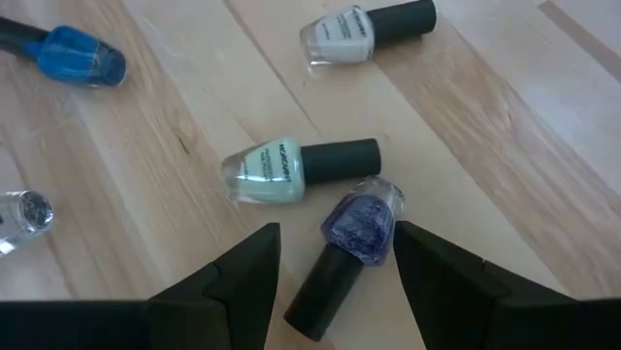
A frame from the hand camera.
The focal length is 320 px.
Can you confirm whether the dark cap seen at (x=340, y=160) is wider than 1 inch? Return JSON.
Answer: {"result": false}
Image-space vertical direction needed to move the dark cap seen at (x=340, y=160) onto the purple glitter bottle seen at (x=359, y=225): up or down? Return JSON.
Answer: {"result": "down"}
